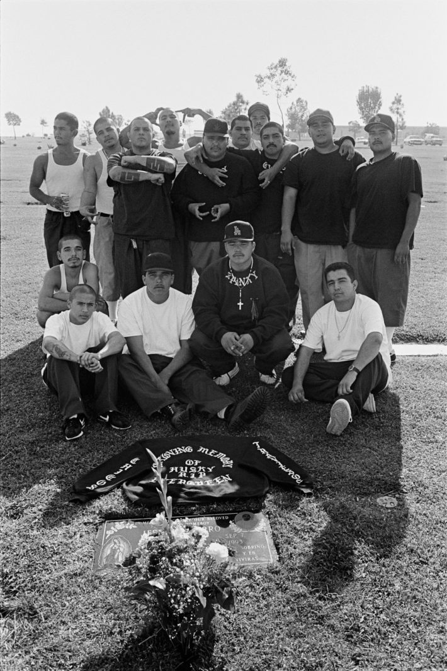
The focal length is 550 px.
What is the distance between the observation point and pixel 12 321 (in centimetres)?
749

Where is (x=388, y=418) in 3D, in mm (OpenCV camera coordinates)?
(1396, 702, 4676)

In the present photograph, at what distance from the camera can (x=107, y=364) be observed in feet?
15.7

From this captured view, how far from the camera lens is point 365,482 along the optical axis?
376cm

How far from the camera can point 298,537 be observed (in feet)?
10.5

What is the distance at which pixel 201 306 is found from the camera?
525 centimetres

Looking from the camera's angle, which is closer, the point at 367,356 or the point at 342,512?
the point at 342,512

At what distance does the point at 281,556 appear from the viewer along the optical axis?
3.06 meters

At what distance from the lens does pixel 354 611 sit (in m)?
2.67

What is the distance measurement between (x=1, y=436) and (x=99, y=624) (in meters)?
2.29

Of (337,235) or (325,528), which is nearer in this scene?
(325,528)

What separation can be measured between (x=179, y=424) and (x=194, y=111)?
16.4 ft

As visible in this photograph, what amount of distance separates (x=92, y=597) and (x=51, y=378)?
238cm

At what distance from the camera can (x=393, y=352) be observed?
592cm

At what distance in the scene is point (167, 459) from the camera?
396 cm

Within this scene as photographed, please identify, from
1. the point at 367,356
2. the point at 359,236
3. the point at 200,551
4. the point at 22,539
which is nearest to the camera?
the point at 200,551

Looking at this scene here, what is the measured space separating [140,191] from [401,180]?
2.54 m

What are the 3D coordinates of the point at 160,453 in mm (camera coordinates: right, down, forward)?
(-459, 863, 4059)

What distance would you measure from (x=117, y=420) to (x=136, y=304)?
1.13 metres

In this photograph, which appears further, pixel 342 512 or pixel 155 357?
pixel 155 357

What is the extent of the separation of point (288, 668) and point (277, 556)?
680mm

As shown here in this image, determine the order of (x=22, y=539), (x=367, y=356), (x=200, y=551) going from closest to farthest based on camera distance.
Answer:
(x=200, y=551) → (x=22, y=539) → (x=367, y=356)

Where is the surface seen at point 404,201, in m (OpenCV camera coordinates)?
(1.75, -1.30, 5.35)
